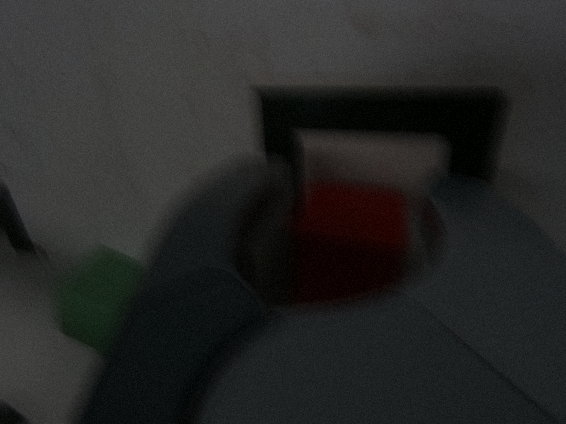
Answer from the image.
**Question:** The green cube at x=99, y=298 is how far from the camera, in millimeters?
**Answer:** 200 millimetres

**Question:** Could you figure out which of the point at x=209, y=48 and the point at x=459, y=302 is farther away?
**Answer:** The point at x=209, y=48

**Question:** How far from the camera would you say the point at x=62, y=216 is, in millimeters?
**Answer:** 228 millimetres

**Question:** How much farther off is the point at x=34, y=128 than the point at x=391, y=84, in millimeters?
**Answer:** 55 millimetres

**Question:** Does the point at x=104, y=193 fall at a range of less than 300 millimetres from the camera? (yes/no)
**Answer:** Yes

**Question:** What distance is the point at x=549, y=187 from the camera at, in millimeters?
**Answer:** 148 millimetres

